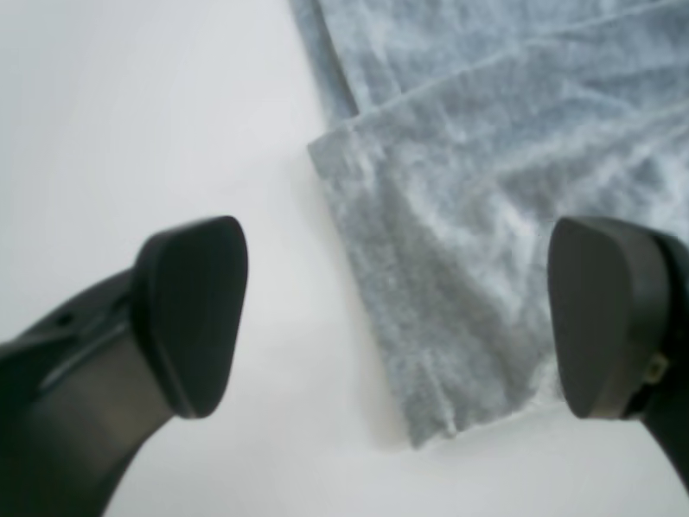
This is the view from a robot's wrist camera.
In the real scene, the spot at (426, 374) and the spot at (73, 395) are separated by 14.7 cm, point to point.
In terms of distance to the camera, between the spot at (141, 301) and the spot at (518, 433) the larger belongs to the spot at (518, 433).
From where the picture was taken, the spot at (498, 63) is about 19.0 cm away.
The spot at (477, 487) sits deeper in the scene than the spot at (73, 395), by 11.3 cm.
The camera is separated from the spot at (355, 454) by 20.5 cm.
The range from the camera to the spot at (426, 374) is 19.4 cm.
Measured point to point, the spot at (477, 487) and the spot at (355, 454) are 5.4 cm apart.
